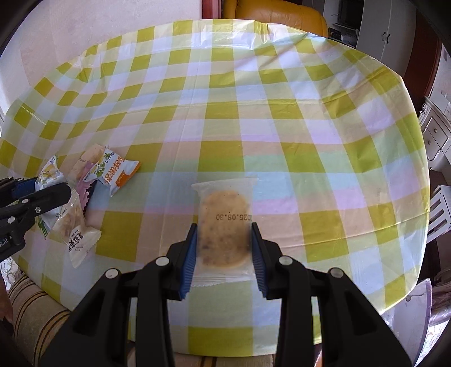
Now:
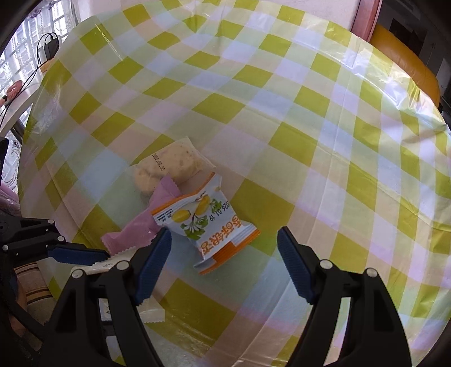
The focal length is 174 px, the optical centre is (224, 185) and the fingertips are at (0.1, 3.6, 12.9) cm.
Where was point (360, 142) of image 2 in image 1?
[216, 88]
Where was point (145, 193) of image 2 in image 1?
[78, 179]
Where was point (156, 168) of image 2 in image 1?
[81, 164]
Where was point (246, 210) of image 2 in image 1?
[133, 158]
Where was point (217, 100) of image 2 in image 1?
[110, 118]
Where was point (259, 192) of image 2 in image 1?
[139, 147]
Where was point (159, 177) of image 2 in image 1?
[83, 166]
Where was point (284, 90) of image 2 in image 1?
[152, 89]
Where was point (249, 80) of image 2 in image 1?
[128, 96]
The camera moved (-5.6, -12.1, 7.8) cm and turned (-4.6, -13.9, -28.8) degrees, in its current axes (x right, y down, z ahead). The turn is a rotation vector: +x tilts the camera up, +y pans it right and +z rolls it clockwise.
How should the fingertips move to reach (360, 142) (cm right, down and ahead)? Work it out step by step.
In image 1: (216, 88)
Lens distortion: too large to triangulate
Depth ≈ 20.9 cm
Right of the camera ≈ 21.6 cm
Down from the camera ≈ -7.0 cm
Offset = (right, down, depth) − fingertips = (21.6, -7.0, 20.9) − (0.1, 3.6, 12.9) = (21.5, -10.6, 8.0) cm
If I closed now, would that point be between the fingertips? no
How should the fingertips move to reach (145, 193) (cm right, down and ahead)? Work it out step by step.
In image 1: (78, 179)
Lens distortion: too large to triangulate
Depth ≈ 14.5 cm
Right of the camera ≈ -7.2 cm
Down from the camera ≈ 0.7 cm
Offset = (right, down, depth) − fingertips = (-7.2, 0.7, 14.5) − (0.1, 3.6, 12.9) = (-7.3, -2.9, 1.6) cm
If I closed now, would that point be between the fingertips? no
